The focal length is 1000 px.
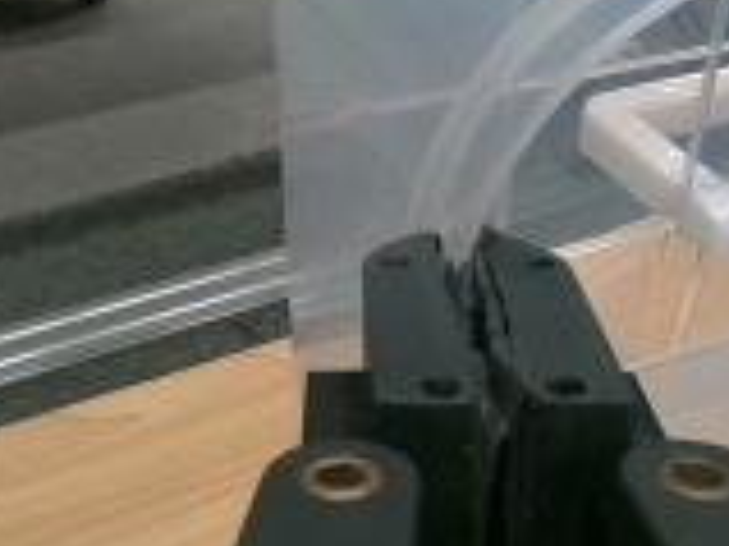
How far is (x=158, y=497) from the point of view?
0.385 m

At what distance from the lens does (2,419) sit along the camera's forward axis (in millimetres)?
1140

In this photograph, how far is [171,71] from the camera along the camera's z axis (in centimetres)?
166.4

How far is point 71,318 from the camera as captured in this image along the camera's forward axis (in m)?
1.234

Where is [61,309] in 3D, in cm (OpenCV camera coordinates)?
(-38.5, 4.7, 126.2)

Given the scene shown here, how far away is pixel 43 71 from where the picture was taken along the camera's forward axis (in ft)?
5.396

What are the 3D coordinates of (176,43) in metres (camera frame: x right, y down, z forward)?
(-0.328, -0.400, 1.727)

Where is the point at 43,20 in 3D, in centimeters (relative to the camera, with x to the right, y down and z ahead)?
(-57.4, -45.0, 176.2)

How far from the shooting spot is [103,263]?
1325 millimetres

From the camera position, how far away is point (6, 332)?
1.211 meters

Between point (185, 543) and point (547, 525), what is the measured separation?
313 millimetres

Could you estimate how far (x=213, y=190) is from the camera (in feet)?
4.745

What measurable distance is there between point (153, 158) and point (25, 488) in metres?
1.153

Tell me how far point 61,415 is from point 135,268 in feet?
3.064

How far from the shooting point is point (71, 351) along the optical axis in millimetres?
1204

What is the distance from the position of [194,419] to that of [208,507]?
4.3cm
